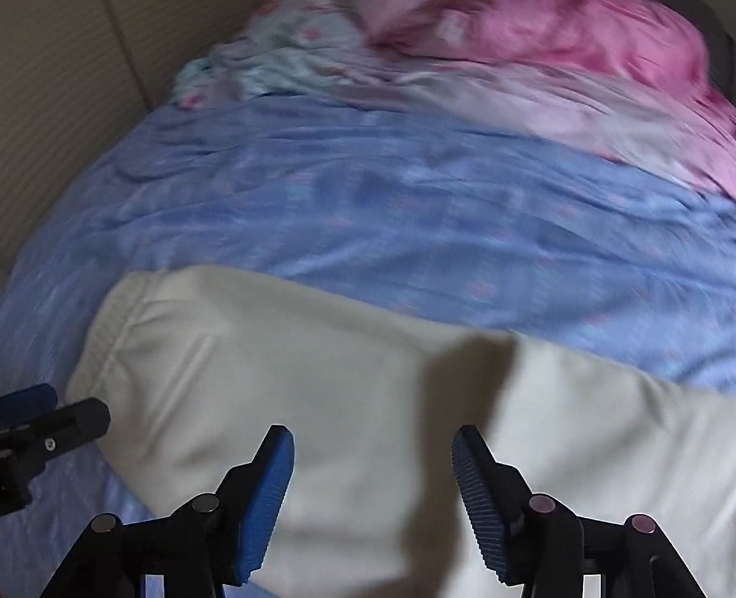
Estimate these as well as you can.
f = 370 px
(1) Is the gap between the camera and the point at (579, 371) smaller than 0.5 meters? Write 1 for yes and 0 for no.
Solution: 1
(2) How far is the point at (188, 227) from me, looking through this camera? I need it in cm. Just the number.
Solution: 36.9
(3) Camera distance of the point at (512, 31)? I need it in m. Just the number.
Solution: 0.400
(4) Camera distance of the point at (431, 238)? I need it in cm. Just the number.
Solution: 34.4
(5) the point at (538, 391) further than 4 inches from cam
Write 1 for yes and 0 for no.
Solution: 1
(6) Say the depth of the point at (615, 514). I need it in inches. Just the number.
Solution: 7.0
